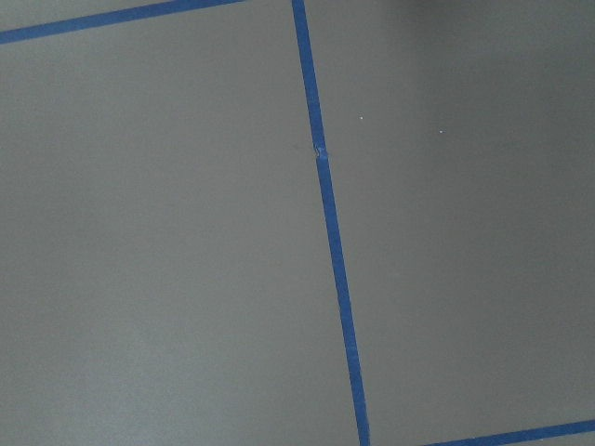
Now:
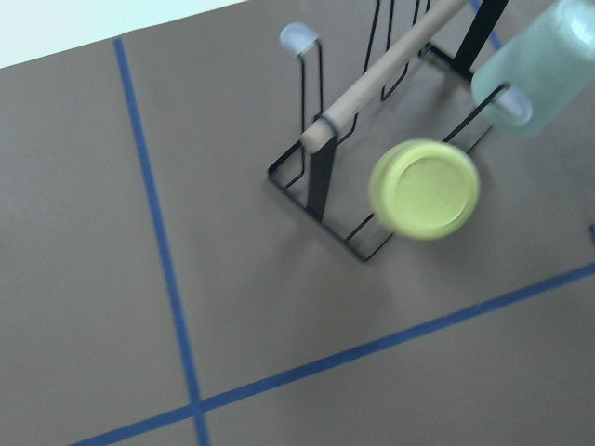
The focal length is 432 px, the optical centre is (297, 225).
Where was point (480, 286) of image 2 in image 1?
out of view
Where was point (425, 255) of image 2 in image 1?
out of view
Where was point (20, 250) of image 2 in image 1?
out of view
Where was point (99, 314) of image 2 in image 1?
out of view
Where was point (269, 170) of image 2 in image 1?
out of view
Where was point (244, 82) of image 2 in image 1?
out of view
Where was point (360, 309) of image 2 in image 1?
out of view
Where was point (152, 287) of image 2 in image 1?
out of view
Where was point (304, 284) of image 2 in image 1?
out of view
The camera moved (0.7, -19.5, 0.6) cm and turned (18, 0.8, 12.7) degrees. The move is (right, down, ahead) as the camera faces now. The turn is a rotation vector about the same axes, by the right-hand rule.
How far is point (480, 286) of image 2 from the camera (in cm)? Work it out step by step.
Same point in image 1: out of view, so can't triangulate
Depth by eye ≈ 39.7 cm
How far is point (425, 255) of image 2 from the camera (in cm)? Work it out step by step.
Same point in image 1: out of view, so can't triangulate
Depth by eye ≈ 40.6 cm
